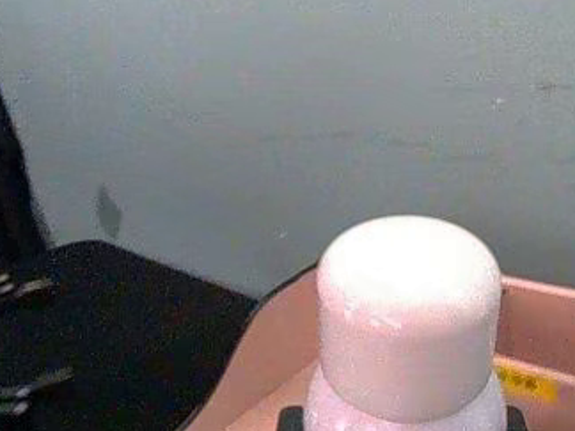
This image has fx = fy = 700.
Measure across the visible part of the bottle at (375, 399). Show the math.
Actual size ≈ 3.8 cm
Edge pixels: (306, 402), (501, 394)
Apparent size = √((501 − 306)² + (402 − 394)²) = 195 px
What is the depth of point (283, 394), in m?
0.392
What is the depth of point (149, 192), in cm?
77.1
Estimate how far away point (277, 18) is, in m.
0.529
